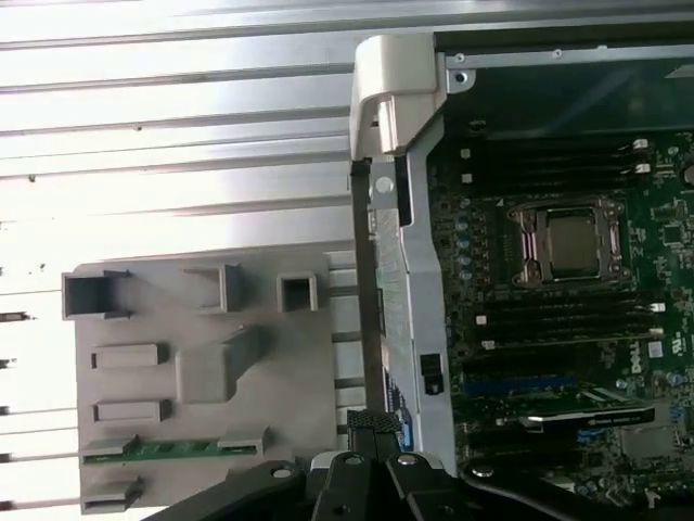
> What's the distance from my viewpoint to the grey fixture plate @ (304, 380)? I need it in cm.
36.4 centimetres
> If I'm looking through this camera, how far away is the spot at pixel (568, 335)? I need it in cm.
35.8 centimetres
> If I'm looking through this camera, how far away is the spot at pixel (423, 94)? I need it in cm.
21.3 centimetres
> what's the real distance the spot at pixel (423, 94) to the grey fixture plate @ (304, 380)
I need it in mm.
247 millimetres
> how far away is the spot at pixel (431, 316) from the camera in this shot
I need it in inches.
8.1 inches
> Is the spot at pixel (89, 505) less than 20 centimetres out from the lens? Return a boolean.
false
